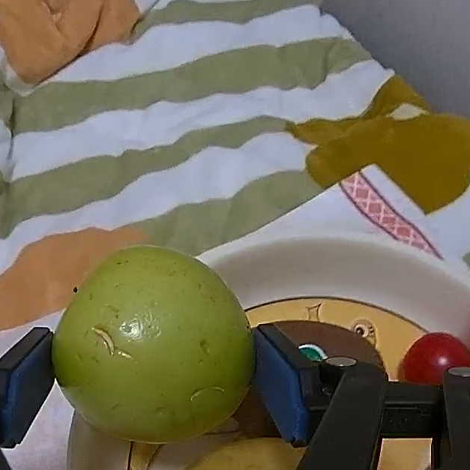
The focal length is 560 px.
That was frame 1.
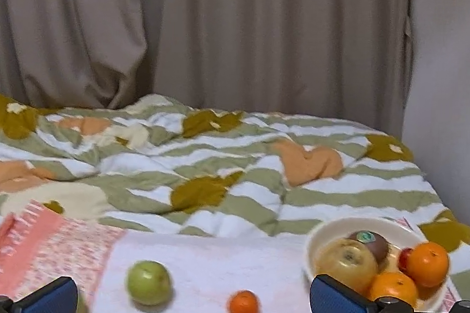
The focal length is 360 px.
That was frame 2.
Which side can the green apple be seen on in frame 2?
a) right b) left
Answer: b
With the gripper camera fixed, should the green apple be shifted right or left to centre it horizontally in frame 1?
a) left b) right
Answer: b
